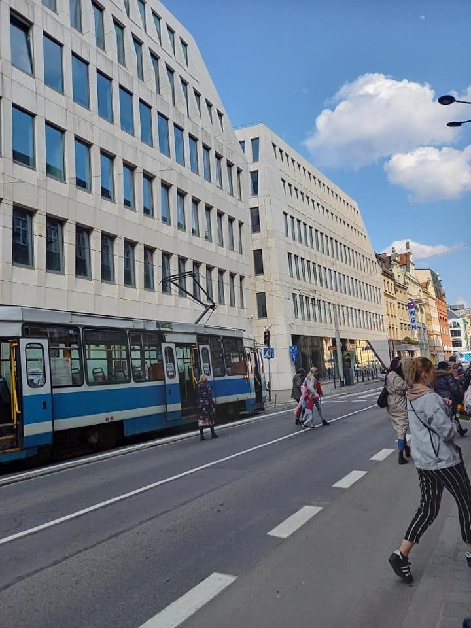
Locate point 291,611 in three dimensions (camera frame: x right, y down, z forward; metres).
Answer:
(0.38, 2.04, 3.65)

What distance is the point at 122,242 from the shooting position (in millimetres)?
24109

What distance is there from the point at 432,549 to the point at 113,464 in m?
7.35

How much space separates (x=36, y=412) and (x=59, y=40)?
57.1ft

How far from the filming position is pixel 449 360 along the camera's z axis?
16.1 m

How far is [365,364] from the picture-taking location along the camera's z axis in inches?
2345

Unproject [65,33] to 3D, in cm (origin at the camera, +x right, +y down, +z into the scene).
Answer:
(-711, -1172, 2214)

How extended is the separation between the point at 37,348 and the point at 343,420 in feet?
29.6

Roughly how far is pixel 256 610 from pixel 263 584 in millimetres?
439

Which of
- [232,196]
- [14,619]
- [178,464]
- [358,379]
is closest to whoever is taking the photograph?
[14,619]

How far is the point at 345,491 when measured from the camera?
23.0 feet

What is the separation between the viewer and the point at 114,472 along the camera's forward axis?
955 centimetres

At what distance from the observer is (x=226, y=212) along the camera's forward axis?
33.7 meters

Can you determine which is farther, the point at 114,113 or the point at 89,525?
the point at 114,113

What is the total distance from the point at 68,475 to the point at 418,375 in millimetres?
7428

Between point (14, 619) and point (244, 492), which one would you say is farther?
point (244, 492)

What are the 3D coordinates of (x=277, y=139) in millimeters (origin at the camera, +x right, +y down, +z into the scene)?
(3845, -15944, 48375)

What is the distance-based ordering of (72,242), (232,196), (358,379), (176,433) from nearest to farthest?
(176,433) → (72,242) → (232,196) → (358,379)

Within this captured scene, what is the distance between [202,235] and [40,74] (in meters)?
12.6

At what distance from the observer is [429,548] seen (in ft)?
15.4

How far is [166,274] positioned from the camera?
27.5 metres

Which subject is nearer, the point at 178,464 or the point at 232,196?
the point at 178,464

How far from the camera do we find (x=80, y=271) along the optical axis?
21.9 meters
